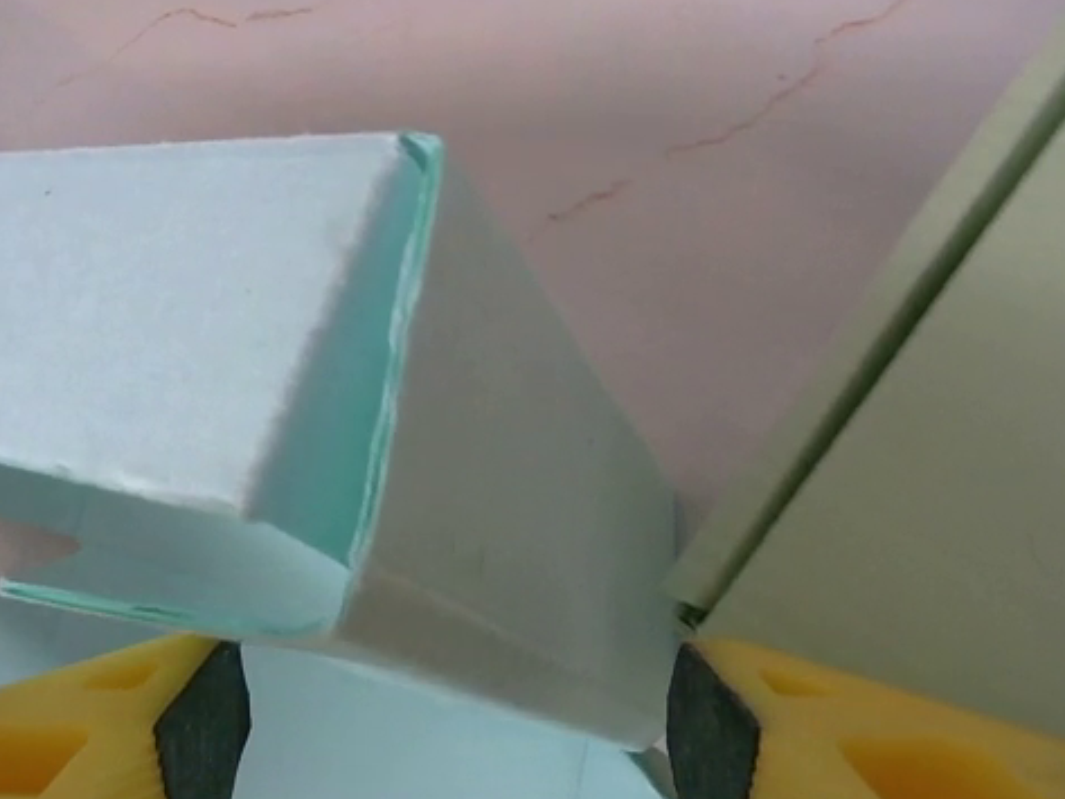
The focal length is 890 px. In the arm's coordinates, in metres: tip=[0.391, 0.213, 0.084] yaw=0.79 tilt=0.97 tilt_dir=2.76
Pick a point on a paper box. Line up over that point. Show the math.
Paper box: pixel (264, 370)
Going straight down, the gripper lands at: (456, 676)
Offset right in the image ≈ 0.004 m
Offset up in the image ≈ 0.020 m
Image right, in the arm's axes = (cos(yaw), sin(yaw)) = (cos(0.79), sin(0.79)) = (0.704, 0.710)
Image up, in the arm's axes = (-sin(yaw), cos(yaw)) = (-0.710, 0.704)
Move = offset right · image right + offset up · image up = 0.004 · (0.704, 0.710) + 0.020 · (-0.710, 0.704) = (-0.011, 0.017) m
Target = tip + move = (0.391, 0.213) + (-0.011, 0.017) = (0.380, 0.230) m
Distance to move = √((-0.011)² + 0.017²) = 0.02025 m
Lined up before moving (within 0.02 m)? 0.02025 ≥ 0.02, so no
